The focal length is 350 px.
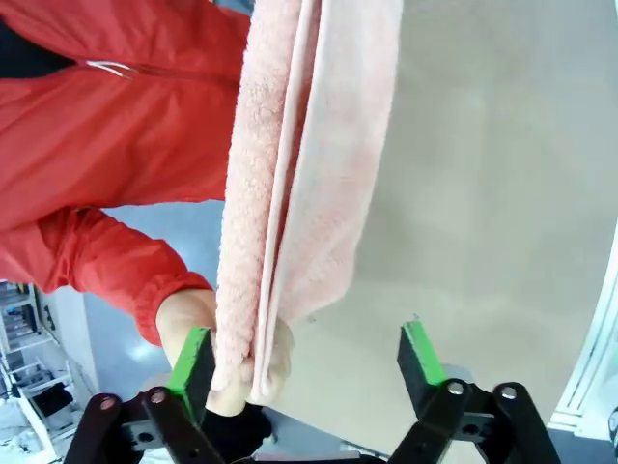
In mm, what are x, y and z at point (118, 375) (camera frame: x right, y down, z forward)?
(-1791, 1300, 2791)

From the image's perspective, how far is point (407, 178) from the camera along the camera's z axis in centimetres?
54.3

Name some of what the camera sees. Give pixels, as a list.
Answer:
- towel [300, 146]

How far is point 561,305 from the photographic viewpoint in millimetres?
445

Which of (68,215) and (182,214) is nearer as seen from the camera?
(68,215)

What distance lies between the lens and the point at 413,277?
560 mm

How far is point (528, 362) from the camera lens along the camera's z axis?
1.570 ft

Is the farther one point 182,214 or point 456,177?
point 182,214

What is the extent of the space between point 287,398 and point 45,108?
707mm

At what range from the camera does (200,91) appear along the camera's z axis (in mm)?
469

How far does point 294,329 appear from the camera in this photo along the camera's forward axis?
0.687 m

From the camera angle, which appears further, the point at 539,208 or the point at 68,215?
the point at 539,208

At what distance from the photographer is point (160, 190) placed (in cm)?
53.3

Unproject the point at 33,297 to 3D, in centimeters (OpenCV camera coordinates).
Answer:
(-366.5, 79.7, 360.2)

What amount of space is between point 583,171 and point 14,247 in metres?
0.808

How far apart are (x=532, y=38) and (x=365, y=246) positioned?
0.455 m

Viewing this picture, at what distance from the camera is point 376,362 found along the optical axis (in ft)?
2.012

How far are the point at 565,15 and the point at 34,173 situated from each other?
79.0cm
